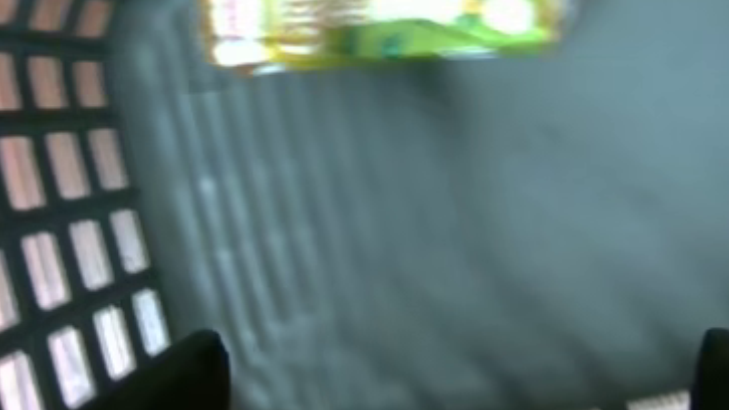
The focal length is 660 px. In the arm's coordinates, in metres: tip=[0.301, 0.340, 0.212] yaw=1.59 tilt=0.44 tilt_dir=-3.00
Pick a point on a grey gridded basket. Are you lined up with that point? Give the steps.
Grey gridded basket: pixel (460, 238)
Where the gripper would land: (471, 206)
Offset right in the picture ≈ -0.004 m
Offset up in the picture ≈ -0.014 m
Picture right, in the arm's axes = (cos(yaw), sin(yaw)) = (cos(1.59), sin(1.59)) = (-0.019, 1.000)
Picture up, in the arm's axes = (-sin(yaw), cos(yaw)) = (-1.000, -0.019)
Move = offset right × picture right + offset up × picture up = -0.004 × (-0.019, 1.000) + (-0.014) × (-1.000, -0.019) = (0.014, -0.004) m
New position = tip + move = (0.301, 0.340) + (0.014, -0.004) = (0.315, 0.336) m
Length of the move = √(0.014² + (-0.004)²) = 0.015 m
Lined up (within 0.02 m)? 0.015 < 0.02, so yes
